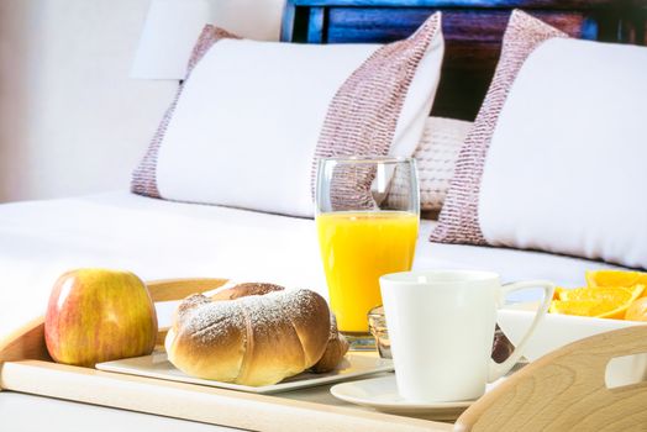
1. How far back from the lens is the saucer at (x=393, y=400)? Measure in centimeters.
115.7 cm
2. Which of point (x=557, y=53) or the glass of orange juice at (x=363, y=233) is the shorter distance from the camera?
The glass of orange juice at (x=363, y=233)
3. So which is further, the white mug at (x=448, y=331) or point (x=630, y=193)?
Point (x=630, y=193)
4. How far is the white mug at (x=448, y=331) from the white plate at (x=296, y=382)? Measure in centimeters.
15.6 cm
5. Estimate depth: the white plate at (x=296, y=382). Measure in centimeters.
123.4 cm
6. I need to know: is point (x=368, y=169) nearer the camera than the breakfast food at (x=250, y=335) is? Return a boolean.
False
